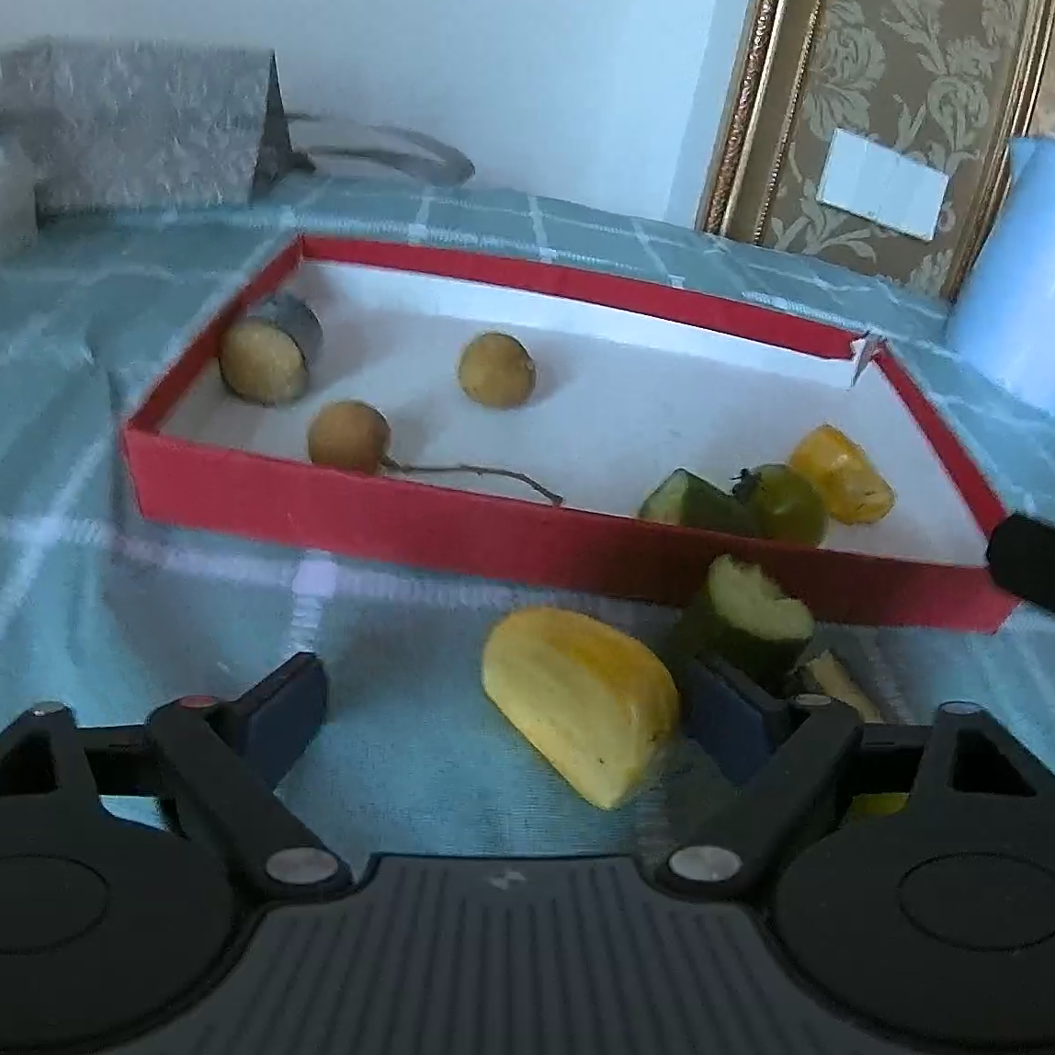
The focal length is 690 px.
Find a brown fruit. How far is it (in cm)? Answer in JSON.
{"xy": [345, 436], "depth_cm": 21.1}
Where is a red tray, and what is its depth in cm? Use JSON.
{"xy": [364, 512], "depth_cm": 18.7}
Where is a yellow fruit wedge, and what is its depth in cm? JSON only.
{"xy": [580, 728], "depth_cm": 13.7}
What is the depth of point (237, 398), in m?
0.252
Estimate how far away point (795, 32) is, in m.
0.538
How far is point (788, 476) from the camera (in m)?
0.221
